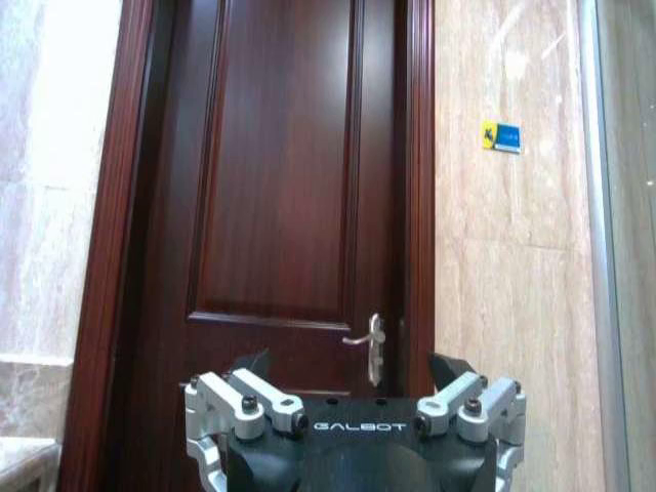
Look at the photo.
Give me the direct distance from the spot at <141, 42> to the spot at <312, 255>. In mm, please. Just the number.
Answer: 611
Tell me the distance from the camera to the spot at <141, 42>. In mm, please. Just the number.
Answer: 854
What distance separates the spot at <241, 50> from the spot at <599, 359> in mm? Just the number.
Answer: 1240
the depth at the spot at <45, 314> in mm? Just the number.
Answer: 756
